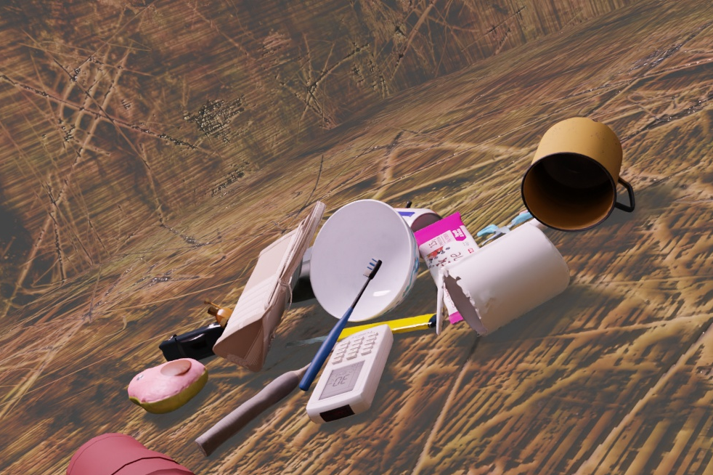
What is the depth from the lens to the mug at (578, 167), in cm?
75.3
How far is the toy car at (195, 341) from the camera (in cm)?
92.2
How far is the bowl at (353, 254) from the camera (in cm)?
80.0
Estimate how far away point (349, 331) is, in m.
0.736
